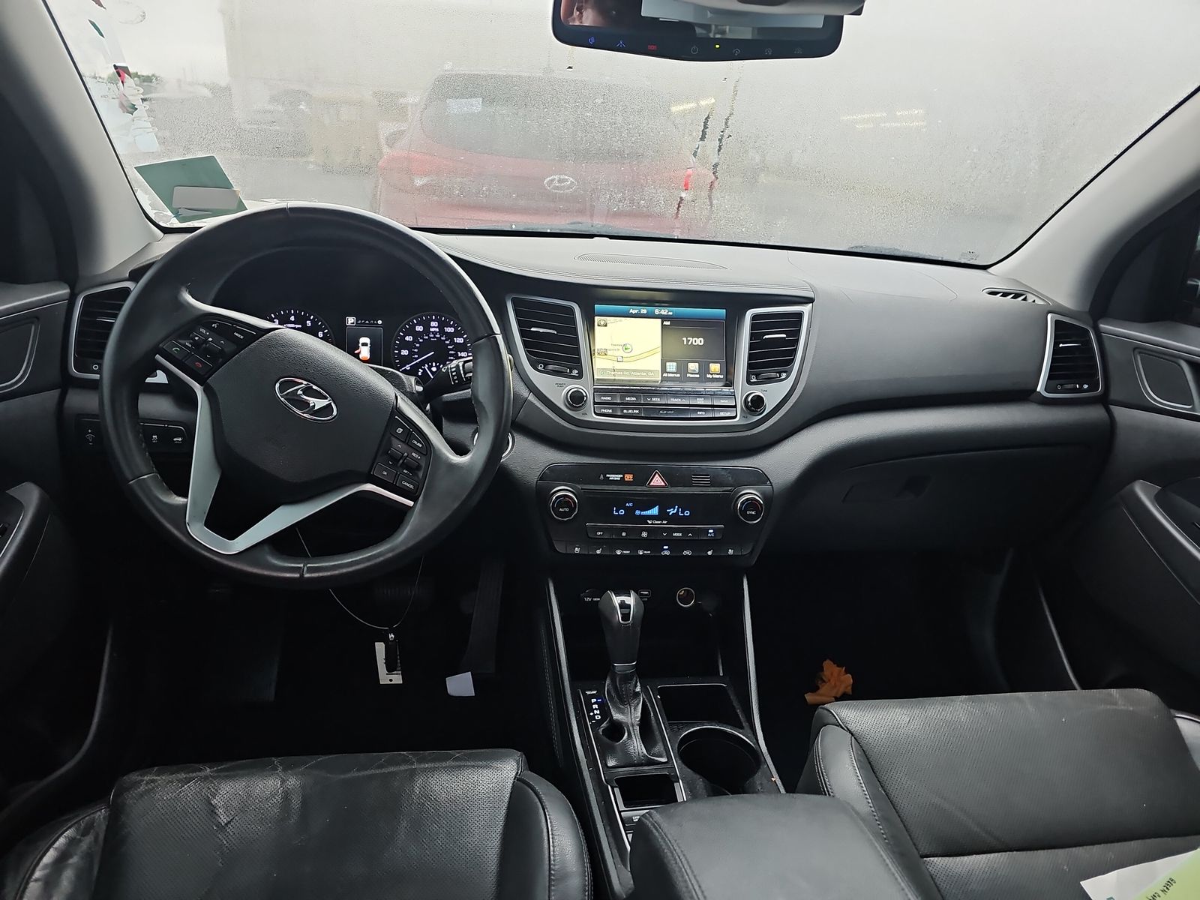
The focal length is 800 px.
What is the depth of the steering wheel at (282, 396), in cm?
79.3
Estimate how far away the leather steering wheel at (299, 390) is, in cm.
79.3
